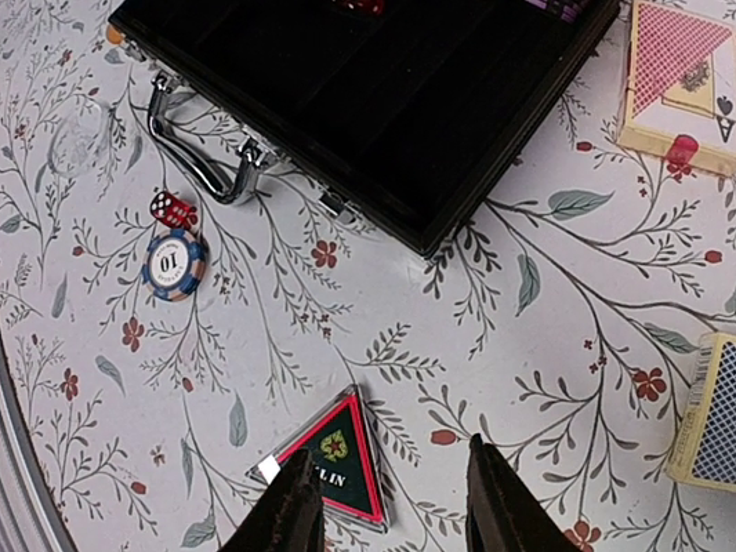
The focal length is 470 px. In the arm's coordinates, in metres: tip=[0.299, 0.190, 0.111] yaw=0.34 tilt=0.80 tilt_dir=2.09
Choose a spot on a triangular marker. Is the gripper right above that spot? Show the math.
Triangular marker: pixel (334, 435)
Spot straight below the gripper: (437, 427)
Gap right in the picture ≈ -0.045 m
Gap up in the picture ≈ -0.003 m
Picture right, in the arm's axes = (cos(yaw), sin(yaw)) = (cos(0.34), sin(0.34)) = (0.943, 0.333)
Picture up, in the arm's axes = (-sin(yaw), cos(yaw)) = (-0.333, 0.943)
Move = gap right × picture right + gap up × picture up = -0.045 × (0.943, 0.333) + (-0.003) × (-0.333, 0.943) = (-0.041, -0.018) m
New position = tip + move = (0.299, 0.190) + (-0.041, -0.018) = (0.258, 0.172) m
Length of the move = √((-0.041)² + (-0.018)²) = 0.045 m
Lined up (within 0.02 m)? 0.045 ≥ 0.02, so no
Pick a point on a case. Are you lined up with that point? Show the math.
Case: pixel (408, 108)
Spot straight below the gripper: (437, 427)
Gap right in the picture ≈ -0.005 m
Gap up in the picture ≈ 0.143 m
Picture right, in the arm's axes = (cos(yaw), sin(yaw)) = (cos(0.34), sin(0.34)) = (0.943, 0.333)
Picture up, in the arm's axes = (-sin(yaw), cos(yaw)) = (-0.333, 0.943)
Move = gap right × picture right + gap up × picture up = -0.005 × (0.943, 0.333) + 0.143 × (-0.333, 0.943) = (-0.052, 0.133) m
New position = tip + move = (0.299, 0.190) + (-0.052, 0.133) = (0.247, 0.323) m
Length of the move = √((-0.052)² + 0.133²) = 0.143 m
Lined up (within 0.02 m)? 0.143 ≥ 0.02, so no
